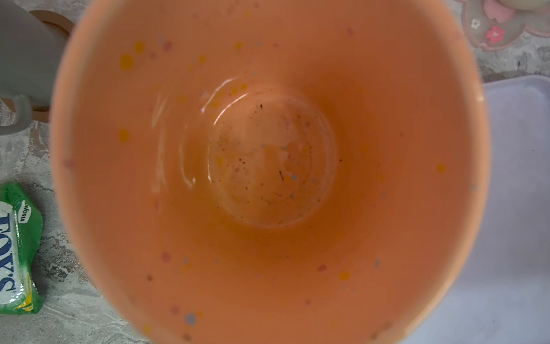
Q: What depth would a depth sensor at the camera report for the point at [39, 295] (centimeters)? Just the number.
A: 23.4
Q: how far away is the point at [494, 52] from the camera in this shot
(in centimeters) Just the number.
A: 25.6
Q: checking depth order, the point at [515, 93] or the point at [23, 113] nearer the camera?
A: point at [23, 113]
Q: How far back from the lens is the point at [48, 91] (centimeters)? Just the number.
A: 23.3
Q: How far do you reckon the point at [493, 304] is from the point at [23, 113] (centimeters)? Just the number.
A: 50.2
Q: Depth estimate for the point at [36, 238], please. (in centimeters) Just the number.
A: 24.5
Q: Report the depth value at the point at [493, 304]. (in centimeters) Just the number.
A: 24.8
